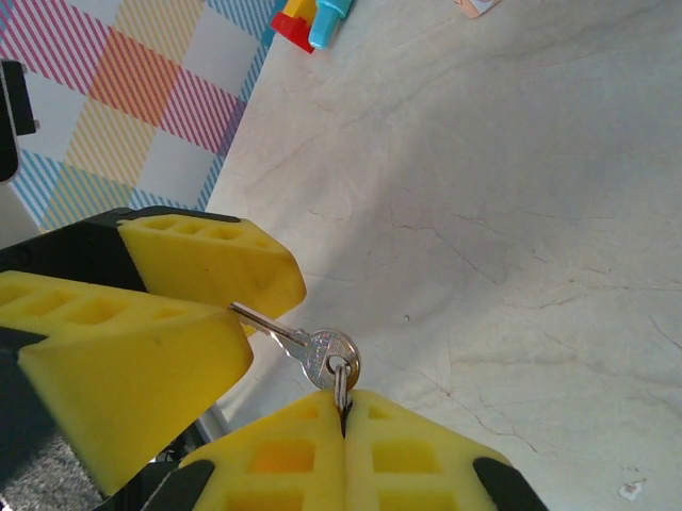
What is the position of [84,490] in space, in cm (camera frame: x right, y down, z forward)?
(-4.9, 4.5, 8.0)

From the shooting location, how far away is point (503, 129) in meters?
0.25

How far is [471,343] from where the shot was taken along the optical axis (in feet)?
0.76

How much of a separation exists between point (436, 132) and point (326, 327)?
16.6 centimetres

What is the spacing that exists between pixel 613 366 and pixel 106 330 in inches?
7.68

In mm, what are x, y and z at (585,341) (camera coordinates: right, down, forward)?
(114, 39, 190)

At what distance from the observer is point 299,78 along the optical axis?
1.494 feet

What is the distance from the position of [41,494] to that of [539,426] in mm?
194

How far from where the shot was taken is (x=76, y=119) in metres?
0.50

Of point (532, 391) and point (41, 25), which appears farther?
point (41, 25)

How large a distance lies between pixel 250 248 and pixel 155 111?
0.51 m

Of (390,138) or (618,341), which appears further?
(390,138)

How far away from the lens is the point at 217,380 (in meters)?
0.09

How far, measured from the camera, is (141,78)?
1.735ft

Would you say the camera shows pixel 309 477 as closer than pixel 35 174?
Yes

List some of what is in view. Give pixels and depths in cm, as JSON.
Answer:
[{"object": "key", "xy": [322, 351], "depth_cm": 9.2}]

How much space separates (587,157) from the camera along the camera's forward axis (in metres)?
0.21

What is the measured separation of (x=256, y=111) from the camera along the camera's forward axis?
51.7 centimetres
